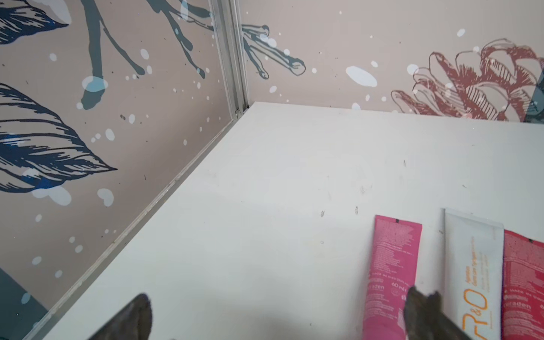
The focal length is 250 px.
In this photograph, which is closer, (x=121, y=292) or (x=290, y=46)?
(x=121, y=292)

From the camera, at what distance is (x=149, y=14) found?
361 mm

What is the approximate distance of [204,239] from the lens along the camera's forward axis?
0.29 meters

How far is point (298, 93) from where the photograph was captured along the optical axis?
0.56 m

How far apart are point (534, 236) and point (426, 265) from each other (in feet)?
0.39

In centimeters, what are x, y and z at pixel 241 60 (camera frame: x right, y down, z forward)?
(-6.7, -22.8, 55.1)

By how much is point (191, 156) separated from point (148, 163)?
0.328ft

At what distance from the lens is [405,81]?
1.564 ft

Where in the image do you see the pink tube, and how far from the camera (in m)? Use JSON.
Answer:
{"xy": [390, 290], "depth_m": 0.205}

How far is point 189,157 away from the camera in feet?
1.62

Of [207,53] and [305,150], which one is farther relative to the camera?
[207,53]

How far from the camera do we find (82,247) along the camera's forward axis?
1.085ft

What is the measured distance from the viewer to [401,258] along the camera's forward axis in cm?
23.4

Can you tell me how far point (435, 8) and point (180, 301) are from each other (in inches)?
21.12

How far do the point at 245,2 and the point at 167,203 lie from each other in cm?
39.8

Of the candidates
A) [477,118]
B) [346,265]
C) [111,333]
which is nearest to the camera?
[111,333]

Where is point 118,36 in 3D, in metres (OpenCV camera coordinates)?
(-0.201, -0.165, 0.327)

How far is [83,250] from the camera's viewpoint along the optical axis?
13.15 inches
